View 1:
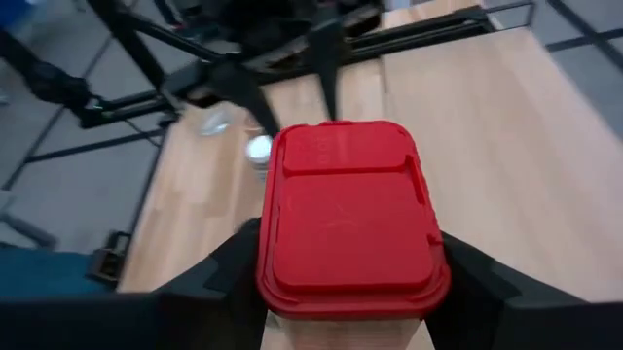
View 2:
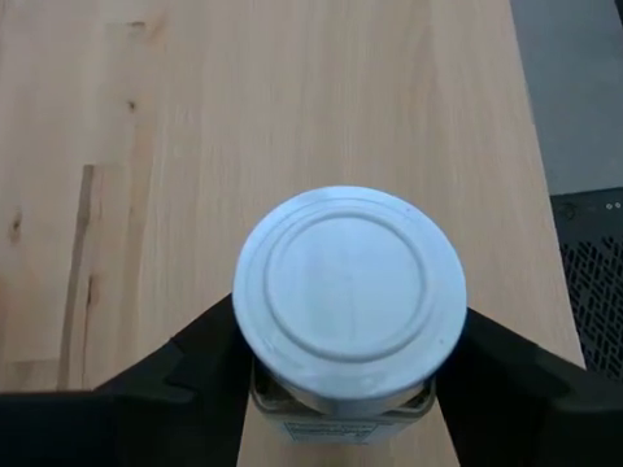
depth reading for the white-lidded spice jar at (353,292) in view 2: 80 millimetres
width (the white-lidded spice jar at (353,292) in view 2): 45 millimetres
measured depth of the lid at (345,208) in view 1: 82 millimetres
